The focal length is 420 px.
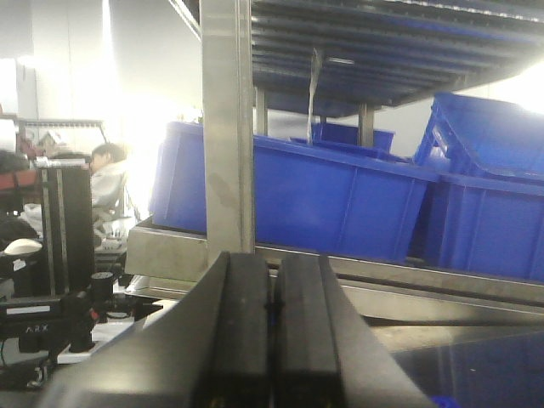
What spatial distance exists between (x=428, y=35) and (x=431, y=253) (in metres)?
0.435

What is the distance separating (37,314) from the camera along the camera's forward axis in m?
1.201

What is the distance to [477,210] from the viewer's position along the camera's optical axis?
656 mm

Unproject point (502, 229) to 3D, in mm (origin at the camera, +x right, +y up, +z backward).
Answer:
(377, -69, -661)

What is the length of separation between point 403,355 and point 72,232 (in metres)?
1.069

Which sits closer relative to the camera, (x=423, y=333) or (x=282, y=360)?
(x=282, y=360)

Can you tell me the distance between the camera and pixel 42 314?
1.203 m

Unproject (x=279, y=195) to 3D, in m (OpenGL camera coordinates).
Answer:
(0.030, -0.017, -0.696)

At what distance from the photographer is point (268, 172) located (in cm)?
68.9

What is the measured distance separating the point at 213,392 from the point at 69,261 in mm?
1347

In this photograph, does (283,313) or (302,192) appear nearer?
(283,313)

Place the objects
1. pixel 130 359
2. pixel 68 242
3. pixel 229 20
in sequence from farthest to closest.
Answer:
pixel 68 242 → pixel 229 20 → pixel 130 359

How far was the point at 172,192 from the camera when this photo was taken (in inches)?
25.97

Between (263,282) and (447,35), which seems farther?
(447,35)

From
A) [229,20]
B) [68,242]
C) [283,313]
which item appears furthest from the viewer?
[68,242]

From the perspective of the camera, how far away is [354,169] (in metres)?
0.695

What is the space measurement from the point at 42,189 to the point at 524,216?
121.7cm

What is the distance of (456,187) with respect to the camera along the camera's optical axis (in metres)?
0.668

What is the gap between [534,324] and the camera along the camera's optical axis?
0.605 m

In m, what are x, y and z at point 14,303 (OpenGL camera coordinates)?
(-0.696, -0.335, -1.197)

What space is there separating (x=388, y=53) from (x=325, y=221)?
520 millimetres

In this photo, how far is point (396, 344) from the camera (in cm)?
54.2

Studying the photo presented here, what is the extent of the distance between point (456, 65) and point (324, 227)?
602 millimetres
